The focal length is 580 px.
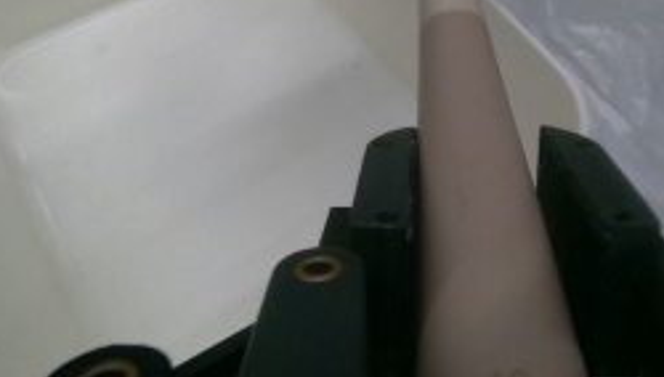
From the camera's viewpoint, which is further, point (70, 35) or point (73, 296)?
point (70, 35)

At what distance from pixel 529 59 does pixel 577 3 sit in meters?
0.166

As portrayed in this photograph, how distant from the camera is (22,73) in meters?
0.334

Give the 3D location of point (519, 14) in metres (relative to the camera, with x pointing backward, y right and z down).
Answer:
(-0.330, 0.113, -0.105)

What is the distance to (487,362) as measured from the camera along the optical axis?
0.201ft

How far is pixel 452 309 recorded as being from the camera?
0.069m

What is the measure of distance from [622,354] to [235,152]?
0.250 m

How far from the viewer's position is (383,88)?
30.8cm

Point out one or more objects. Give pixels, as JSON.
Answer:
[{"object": "spoon", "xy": [460, 65]}]

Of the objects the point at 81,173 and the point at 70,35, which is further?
the point at 70,35

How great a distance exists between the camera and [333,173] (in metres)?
0.286

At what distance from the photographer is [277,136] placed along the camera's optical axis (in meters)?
0.300

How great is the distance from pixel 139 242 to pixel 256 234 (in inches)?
2.08

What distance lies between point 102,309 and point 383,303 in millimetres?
225

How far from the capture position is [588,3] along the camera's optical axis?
329 millimetres

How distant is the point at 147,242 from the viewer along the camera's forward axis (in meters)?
0.281

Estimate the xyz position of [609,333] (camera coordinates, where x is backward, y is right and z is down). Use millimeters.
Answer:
(-64, 32, 17)
